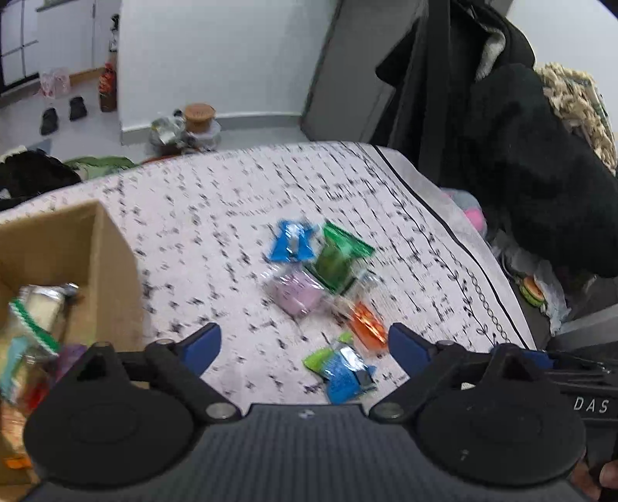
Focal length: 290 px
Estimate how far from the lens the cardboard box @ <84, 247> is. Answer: 0.181 metres.
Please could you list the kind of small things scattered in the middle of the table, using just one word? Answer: Packets
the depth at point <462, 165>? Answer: 0.370 metres.
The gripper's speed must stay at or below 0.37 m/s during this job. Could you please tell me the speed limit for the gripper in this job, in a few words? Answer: 0.37 m/s
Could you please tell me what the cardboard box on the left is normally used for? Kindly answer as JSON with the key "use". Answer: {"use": "storing and carrying items"}
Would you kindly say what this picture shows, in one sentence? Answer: A black gripper with blue pads is above a table with a white patterned cloth, where several small colourful packets lie near an open cardboard box.
